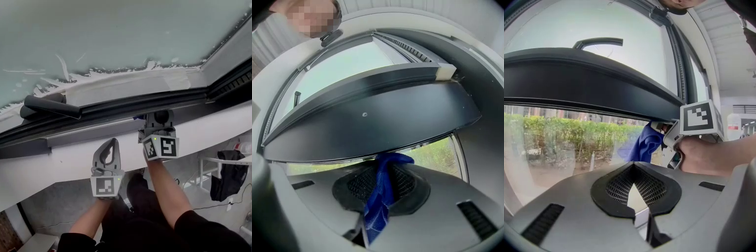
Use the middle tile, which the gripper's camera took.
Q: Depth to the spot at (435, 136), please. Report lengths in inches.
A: about 4.2 in
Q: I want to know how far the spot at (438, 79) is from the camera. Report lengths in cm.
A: about 8.3 cm
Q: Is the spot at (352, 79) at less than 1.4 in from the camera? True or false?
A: false
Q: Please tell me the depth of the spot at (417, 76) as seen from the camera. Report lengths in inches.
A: about 3.2 in
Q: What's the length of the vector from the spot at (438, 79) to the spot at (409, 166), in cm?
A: about 13.4 cm
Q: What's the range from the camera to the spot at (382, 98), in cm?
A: about 9.3 cm
